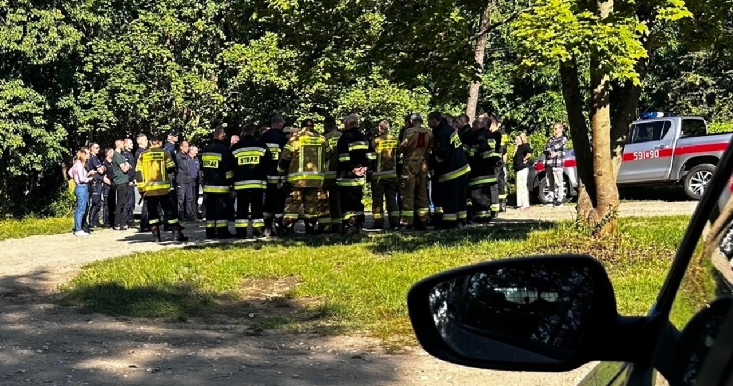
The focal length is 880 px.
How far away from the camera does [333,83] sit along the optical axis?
1269 centimetres

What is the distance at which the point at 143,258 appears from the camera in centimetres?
1173

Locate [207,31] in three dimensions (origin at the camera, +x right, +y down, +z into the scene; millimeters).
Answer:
(-4866, -4936, 26984)

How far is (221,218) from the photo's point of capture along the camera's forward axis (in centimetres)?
1440

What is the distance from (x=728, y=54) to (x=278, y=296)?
6.10m

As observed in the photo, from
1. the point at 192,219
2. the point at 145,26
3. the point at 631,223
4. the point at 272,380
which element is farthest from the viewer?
the point at 145,26

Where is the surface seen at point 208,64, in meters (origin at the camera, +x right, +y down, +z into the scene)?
(-4.86, -3.96, 27.16)

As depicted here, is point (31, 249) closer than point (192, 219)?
Yes

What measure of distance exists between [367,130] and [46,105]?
9390 mm

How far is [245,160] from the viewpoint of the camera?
1402 centimetres

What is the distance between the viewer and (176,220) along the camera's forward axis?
14.5 metres

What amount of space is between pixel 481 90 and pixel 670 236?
72.0ft

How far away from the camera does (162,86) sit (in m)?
27.1

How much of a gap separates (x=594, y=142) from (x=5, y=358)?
665 centimetres

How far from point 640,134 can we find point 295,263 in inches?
415

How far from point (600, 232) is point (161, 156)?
7.25m

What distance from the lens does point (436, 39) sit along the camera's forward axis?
36.4 ft

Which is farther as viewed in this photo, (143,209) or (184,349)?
(143,209)

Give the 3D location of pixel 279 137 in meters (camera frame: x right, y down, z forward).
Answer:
(-1.43, -0.91, 14.46)

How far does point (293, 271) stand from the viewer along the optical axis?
34.0 ft

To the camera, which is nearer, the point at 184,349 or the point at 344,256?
the point at 184,349

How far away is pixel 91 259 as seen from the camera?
12.7 metres

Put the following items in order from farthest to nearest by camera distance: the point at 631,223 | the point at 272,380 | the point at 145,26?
the point at 145,26 → the point at 631,223 → the point at 272,380
